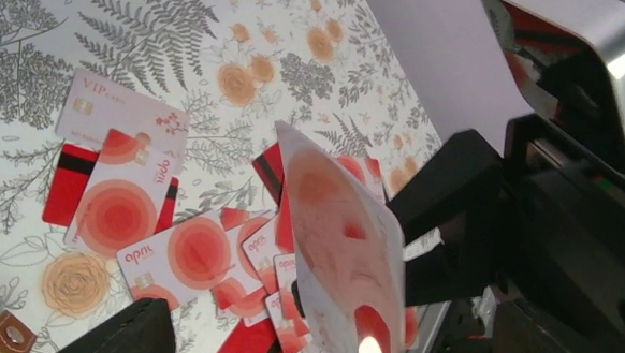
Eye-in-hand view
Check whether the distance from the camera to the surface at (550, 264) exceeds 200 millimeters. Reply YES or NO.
NO
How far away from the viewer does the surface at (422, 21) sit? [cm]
From the viewpoint of this photo, the surface at (422, 21) is 66.1 centimeters away.
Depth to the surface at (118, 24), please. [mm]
Along the camera's viewing axis, the surface at (118, 24) is 356 millimeters out.
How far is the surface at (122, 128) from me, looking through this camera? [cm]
The depth of the surface at (122, 128) is 33.7 centimeters.
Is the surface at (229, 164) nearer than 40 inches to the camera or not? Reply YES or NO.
YES
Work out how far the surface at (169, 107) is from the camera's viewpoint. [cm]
Measured from the camera, the surface at (169, 107) is 36.8 centimeters away.
